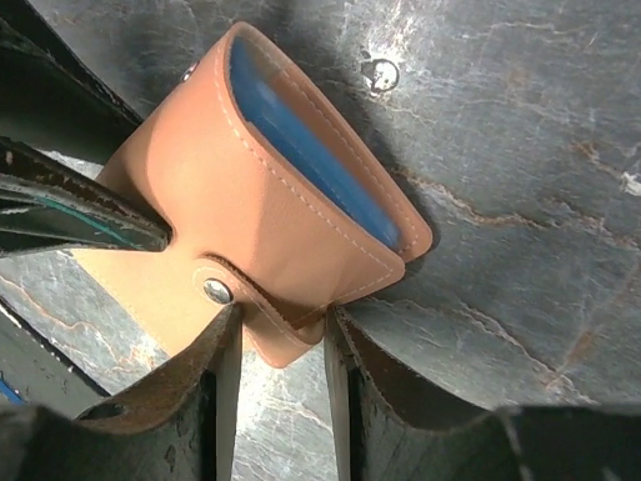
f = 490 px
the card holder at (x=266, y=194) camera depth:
4.5 inches
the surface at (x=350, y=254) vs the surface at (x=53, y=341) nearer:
The surface at (x=350, y=254)
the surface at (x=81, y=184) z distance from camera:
4.8 inches
